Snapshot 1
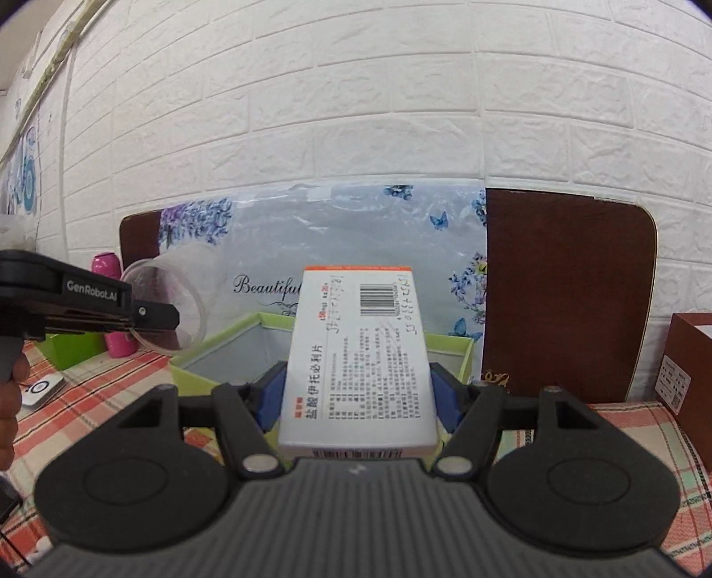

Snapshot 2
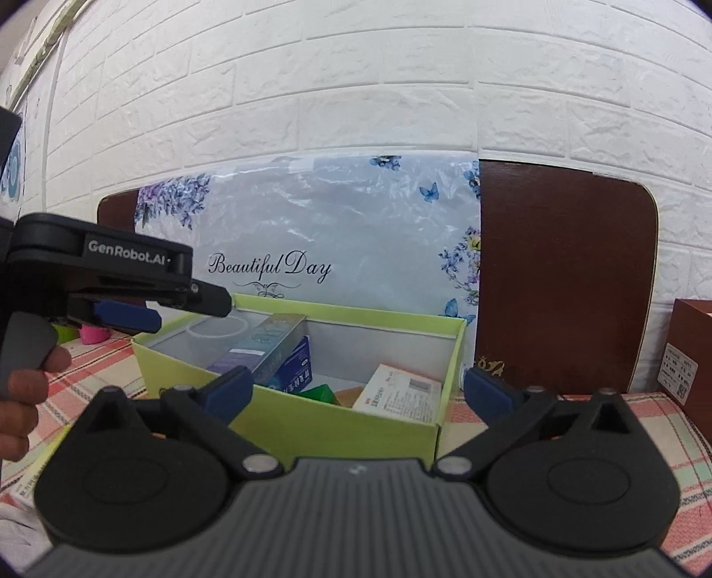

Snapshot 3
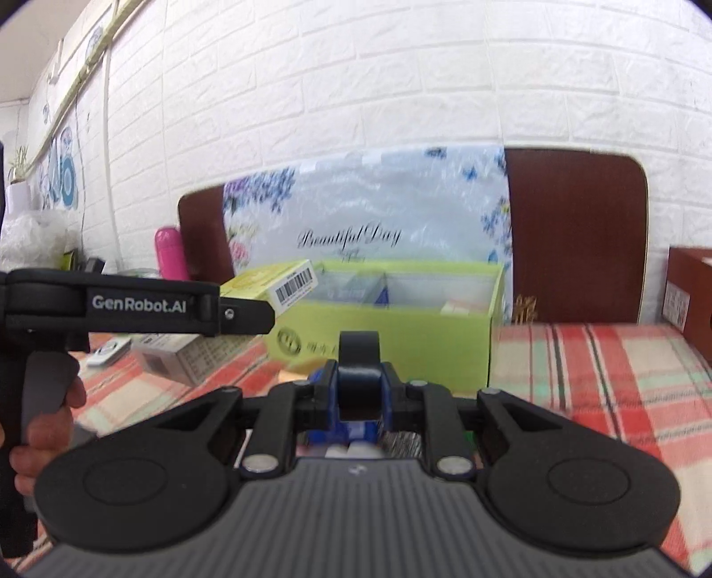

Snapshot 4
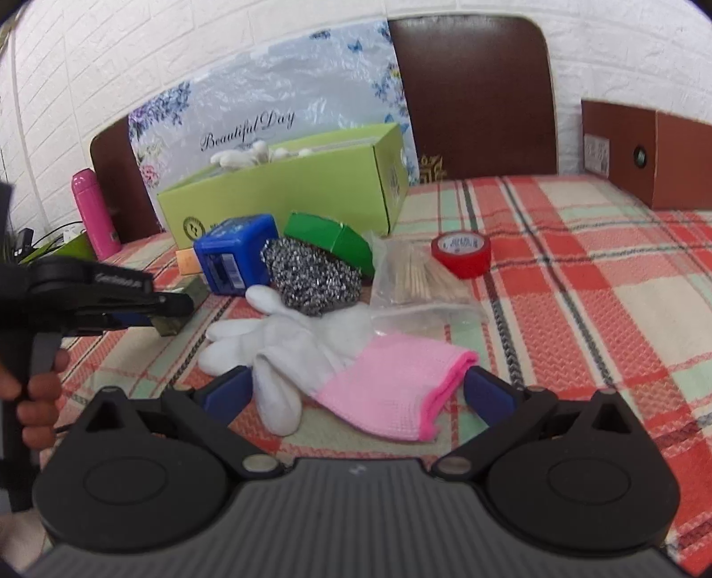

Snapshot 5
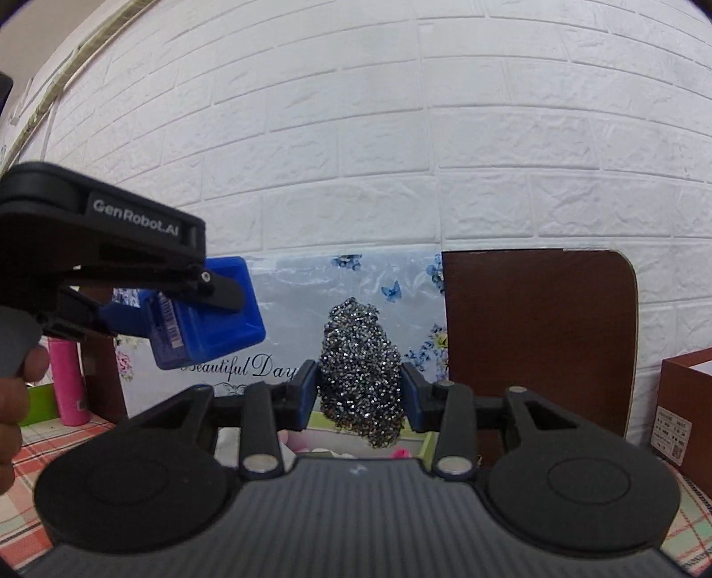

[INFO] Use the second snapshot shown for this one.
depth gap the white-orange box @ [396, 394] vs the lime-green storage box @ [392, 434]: 104 millimetres
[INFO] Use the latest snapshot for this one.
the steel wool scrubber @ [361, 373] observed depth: 128 millimetres
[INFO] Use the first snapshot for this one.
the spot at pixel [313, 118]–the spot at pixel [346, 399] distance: 362 millimetres
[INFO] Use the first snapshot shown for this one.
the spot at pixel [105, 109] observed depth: 501 millimetres
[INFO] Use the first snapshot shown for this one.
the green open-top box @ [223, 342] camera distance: 371 millimetres
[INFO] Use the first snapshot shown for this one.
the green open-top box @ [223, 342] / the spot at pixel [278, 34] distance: 424 millimetres
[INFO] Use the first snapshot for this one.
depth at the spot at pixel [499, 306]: 335 millimetres
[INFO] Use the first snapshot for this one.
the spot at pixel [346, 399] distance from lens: 122 millimetres
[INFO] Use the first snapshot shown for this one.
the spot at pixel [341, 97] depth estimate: 355 millimetres
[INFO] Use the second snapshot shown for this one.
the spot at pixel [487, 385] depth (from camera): 103 millimetres
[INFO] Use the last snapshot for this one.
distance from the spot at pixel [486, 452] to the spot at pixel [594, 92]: 434 millimetres
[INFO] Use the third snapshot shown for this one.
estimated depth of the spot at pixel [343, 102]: 460 millimetres
